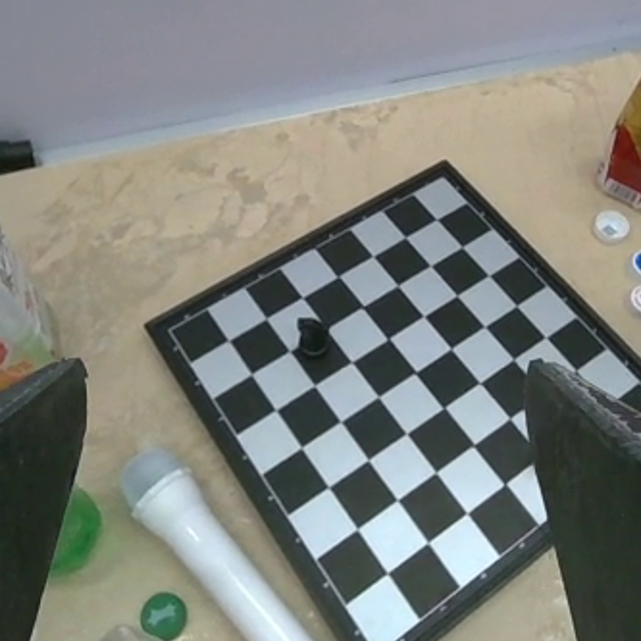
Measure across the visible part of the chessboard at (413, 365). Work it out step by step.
True span ≈ 31.3 cm
Edge pixels: (325, 226), (534, 556)
Apparent span = sqrt((534 - 325)^2 + (556 - 226)^2) = 391 px
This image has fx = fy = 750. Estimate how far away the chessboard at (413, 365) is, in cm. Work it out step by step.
Distance from the camera = focal length * true span / apparent span = 750 * 31.3 / 391 = 60.0 cm
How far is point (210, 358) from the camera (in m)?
0.594
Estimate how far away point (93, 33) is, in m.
0.661
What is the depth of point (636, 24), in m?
0.857
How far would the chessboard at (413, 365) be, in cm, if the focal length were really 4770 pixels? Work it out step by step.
Distance from the camera = focal length * true span / apparent span = 4770 * 31.3 / 391 = 381.8 cm
